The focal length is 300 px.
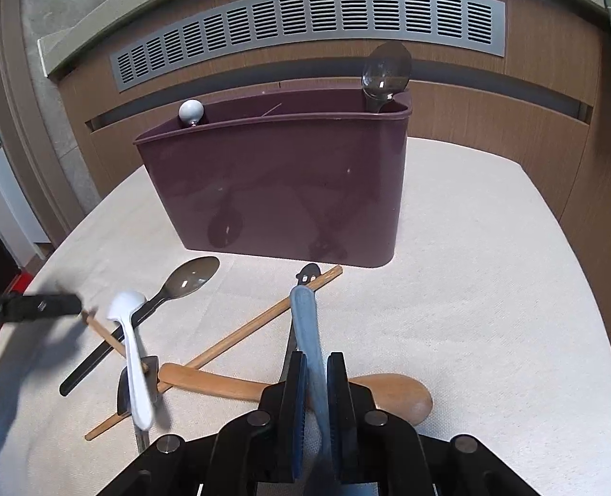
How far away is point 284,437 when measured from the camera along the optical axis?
6.7cm

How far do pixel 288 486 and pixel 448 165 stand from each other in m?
0.34

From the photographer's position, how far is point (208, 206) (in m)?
0.20

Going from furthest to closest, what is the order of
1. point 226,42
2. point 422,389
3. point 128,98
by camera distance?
point 128,98 → point 226,42 → point 422,389

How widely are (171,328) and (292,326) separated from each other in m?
0.08

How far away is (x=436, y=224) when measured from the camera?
22.5 centimetres

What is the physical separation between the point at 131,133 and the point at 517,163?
640 millimetres

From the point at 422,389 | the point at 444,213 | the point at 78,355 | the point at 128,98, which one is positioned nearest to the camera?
the point at 422,389

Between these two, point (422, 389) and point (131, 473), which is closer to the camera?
point (131, 473)

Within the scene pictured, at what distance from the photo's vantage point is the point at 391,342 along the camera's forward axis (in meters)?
0.15

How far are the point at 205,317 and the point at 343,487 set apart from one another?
134mm

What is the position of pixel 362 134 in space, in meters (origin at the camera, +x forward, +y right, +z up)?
(0.137, 0.028, 0.057)

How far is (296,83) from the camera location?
35.6 centimetres

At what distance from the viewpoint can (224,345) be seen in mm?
161

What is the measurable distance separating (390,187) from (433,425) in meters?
0.13

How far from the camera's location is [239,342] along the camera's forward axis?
0.17 meters

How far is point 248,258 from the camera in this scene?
22.1cm

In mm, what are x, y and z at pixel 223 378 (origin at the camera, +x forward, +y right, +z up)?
(142, -45, -69)

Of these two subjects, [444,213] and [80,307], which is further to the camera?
[444,213]

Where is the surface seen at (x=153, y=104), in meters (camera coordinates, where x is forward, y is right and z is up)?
(0.423, -0.265, 0.259)

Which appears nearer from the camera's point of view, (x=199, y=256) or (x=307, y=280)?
(x=307, y=280)

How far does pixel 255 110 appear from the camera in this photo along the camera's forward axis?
21.8 centimetres

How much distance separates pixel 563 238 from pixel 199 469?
1.026 ft
